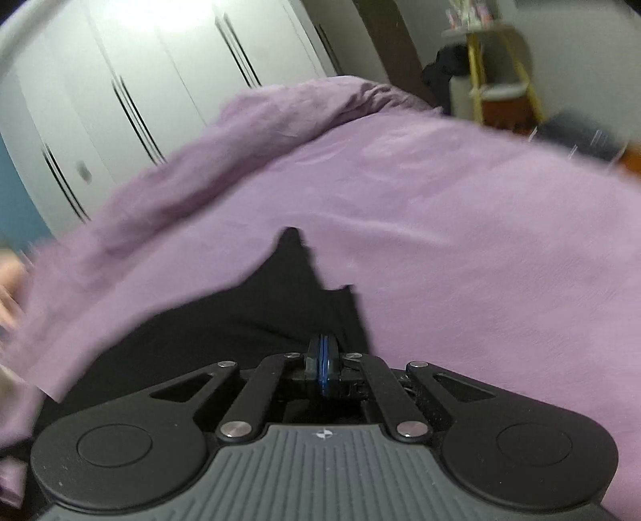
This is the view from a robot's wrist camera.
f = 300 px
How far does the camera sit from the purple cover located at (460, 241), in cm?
About 17.9cm.
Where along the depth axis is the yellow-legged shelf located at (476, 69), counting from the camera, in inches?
Close to 47.2in.
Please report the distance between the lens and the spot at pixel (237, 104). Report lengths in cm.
68.8cm from the camera.
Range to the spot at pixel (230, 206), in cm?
That's 49.9cm.
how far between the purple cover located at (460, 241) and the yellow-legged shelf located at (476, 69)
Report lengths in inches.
~65.7in
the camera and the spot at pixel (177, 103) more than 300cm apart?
No
